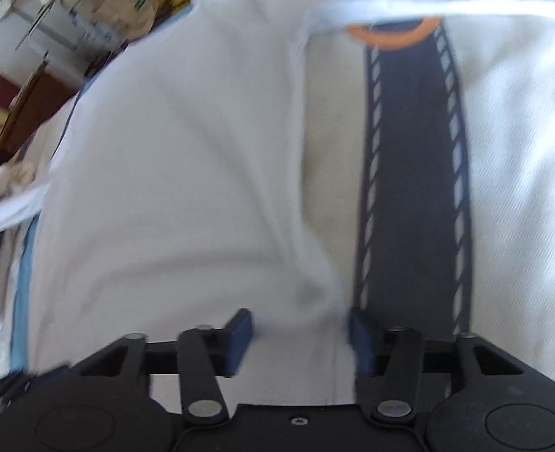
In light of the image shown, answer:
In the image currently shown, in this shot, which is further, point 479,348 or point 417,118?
point 417,118

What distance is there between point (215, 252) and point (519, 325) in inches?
6.35

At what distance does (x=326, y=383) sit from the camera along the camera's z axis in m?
0.122

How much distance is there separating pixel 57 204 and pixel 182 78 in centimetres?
27.5

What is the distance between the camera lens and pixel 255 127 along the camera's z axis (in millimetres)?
205

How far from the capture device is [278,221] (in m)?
0.171

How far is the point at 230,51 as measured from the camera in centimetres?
27.1

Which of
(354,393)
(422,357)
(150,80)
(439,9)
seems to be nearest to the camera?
(422,357)

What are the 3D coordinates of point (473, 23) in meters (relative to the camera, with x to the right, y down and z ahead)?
(0.126, -0.138, 0.151)

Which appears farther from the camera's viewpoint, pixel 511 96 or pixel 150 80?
pixel 150 80

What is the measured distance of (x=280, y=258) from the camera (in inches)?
6.23

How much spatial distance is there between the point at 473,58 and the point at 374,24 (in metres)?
0.082

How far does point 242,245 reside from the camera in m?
0.176

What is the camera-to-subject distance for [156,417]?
0.168ft

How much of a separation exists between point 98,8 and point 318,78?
1.651m

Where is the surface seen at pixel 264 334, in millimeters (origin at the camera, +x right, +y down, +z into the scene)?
(-6, 49, 140)

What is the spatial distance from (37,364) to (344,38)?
1.682ft

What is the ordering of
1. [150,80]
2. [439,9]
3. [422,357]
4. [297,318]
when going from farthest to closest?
[150,80], [439,9], [297,318], [422,357]

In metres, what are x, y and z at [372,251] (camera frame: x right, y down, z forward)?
(0.044, 0.012, 0.143)

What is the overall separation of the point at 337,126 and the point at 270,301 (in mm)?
104

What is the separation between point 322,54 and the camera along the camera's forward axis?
0.204 metres

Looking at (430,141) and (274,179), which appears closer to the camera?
(430,141)

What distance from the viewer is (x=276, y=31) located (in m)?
0.248
